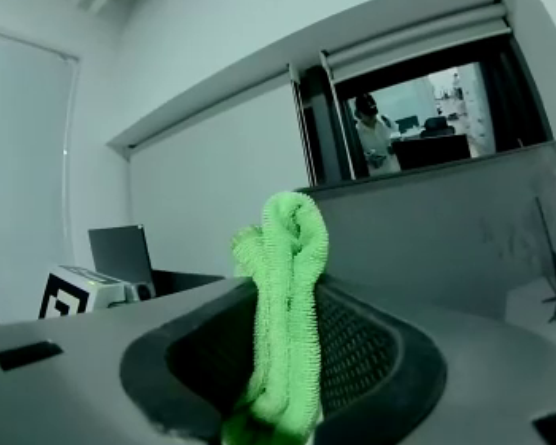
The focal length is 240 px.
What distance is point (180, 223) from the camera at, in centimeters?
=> approx. 120.7 centimeters
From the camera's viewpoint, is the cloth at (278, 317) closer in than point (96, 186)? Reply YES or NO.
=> YES
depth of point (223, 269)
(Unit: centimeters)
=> approx. 108.8 centimeters
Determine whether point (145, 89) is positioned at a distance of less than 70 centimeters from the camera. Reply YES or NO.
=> NO
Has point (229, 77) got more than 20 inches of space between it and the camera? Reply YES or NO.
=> YES
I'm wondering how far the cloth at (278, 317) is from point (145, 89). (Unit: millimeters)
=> approx. 1419 millimeters
